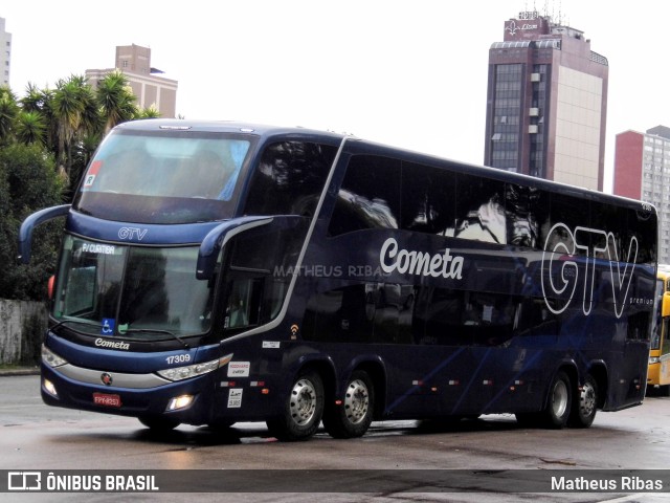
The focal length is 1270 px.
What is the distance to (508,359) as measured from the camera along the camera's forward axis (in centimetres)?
2111

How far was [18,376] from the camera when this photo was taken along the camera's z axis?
1364 inches

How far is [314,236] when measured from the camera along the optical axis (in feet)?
54.5

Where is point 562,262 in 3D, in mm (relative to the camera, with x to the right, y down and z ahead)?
(4034, 195, 22500)

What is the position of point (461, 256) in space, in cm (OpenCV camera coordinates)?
(195, 7, 1964)

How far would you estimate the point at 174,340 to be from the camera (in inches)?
587

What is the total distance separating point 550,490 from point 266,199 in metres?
5.28

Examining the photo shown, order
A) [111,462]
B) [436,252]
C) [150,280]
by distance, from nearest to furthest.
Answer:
[111,462]
[150,280]
[436,252]

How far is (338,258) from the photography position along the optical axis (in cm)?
1712

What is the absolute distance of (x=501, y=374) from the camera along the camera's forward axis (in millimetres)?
20969

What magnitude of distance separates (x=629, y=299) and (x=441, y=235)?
7179 mm

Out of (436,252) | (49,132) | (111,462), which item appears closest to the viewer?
(111,462)

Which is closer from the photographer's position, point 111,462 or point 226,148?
point 111,462

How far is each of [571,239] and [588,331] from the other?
6.20ft

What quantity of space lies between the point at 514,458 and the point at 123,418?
6704 millimetres

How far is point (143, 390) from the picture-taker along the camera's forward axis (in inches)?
584

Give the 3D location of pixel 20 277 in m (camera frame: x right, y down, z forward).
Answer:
(-9.46, 0.77, 38.19)

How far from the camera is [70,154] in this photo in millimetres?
47938

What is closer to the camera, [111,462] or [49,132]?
[111,462]

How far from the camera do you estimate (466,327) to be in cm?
1992

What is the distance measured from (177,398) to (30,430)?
2.48m

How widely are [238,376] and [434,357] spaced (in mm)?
4572

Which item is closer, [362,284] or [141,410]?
[141,410]
